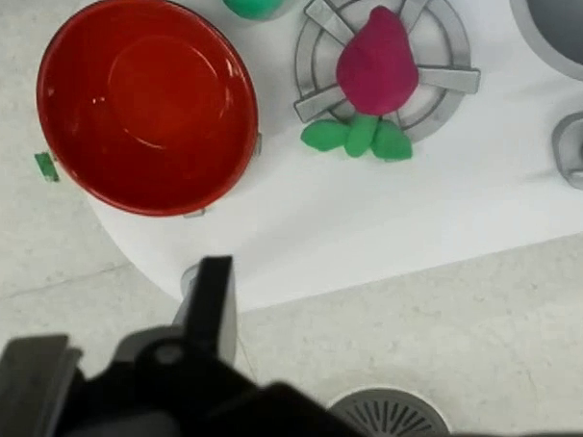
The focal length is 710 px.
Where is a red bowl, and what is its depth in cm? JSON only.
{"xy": [146, 98], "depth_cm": 54.7}
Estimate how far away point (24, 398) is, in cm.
10.3
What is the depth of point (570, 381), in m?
1.08
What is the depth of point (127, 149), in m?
0.55
